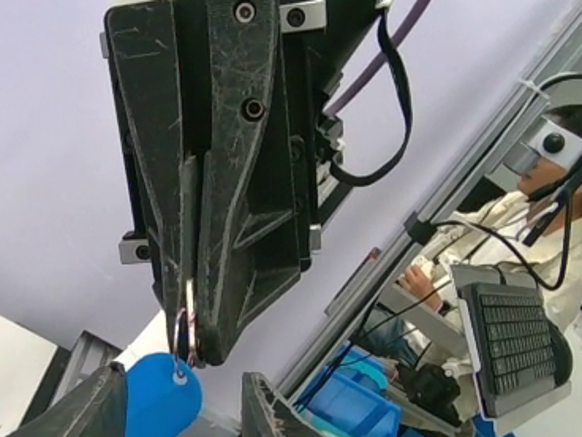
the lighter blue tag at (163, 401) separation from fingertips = 1.5 centimeters
